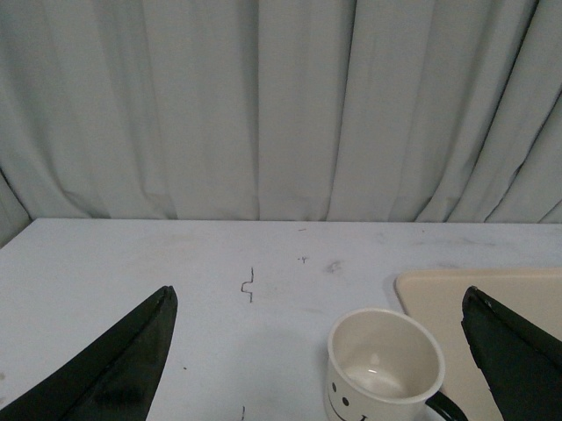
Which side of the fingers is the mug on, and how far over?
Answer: 99 mm to the right
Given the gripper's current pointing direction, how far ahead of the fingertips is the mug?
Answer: 160 mm
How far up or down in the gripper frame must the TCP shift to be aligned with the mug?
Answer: 239 mm down
